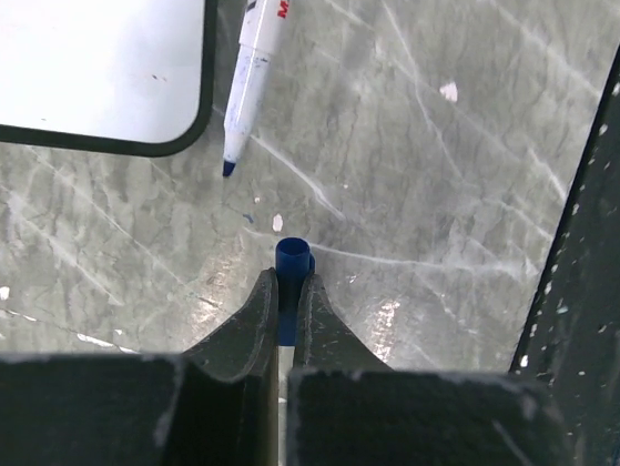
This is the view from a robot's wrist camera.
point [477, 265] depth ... 21.5 cm.
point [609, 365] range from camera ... 21.4 cm.
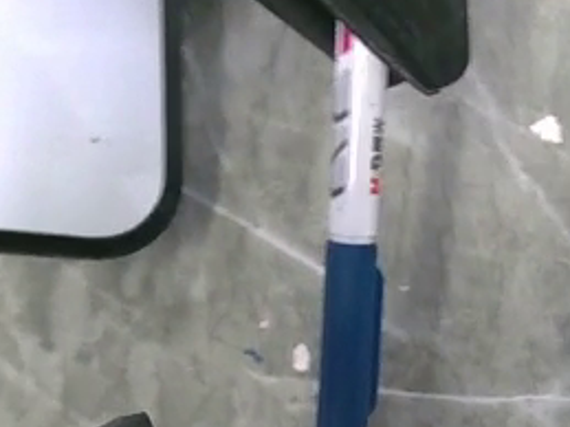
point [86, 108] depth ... 24.8 cm.
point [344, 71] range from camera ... 17.3 cm.
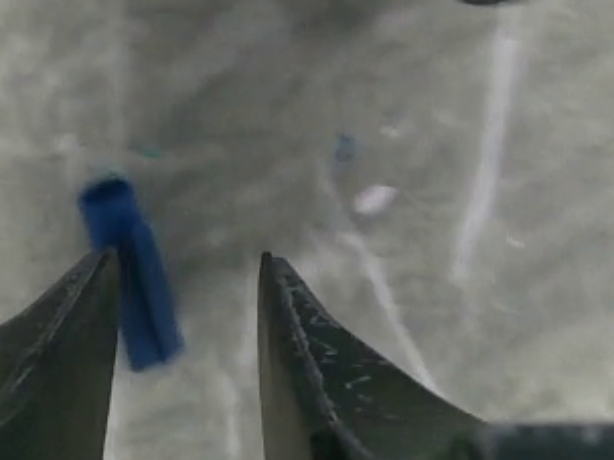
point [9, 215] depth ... 15.0 cm.
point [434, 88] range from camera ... 16.3 cm.
